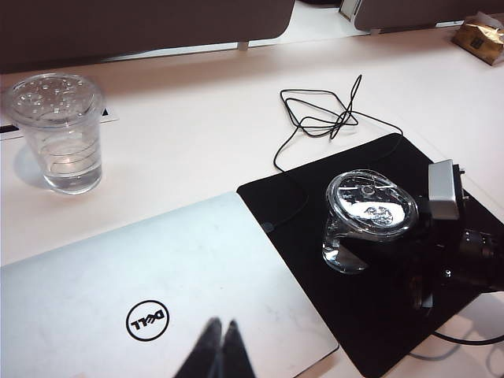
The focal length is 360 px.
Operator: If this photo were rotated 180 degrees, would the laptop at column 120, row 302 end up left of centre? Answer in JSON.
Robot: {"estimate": "no"}
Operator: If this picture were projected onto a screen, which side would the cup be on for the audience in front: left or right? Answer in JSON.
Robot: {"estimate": "left"}
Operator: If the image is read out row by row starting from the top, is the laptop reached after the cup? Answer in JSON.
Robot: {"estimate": "yes"}
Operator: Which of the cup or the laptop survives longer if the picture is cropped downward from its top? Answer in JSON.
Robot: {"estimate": "the laptop"}
